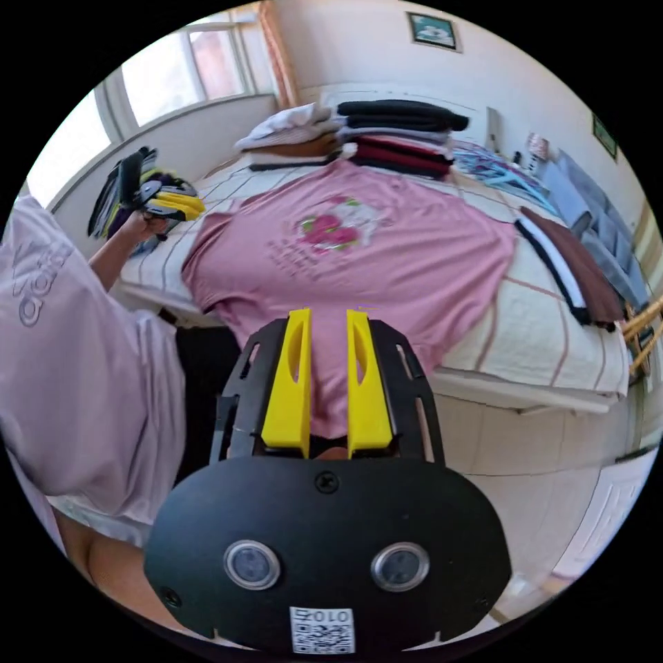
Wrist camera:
[request] How far does the point at x=430, y=193 lie from the point of view of this shot (millimeters)?
[reply] 405
[request] From this vantage point, how far off is the point at x=365, y=220 (millimeters)?
[reply] 345
[request] What distance separates the point at x=218, y=378 from the point at x=348, y=210 (millimeters)?
[reply] 423
[request] Which of the point at x=208, y=275 and the point at x=460, y=267 is at the greater distance from the camera?
[reply] point at x=208, y=275
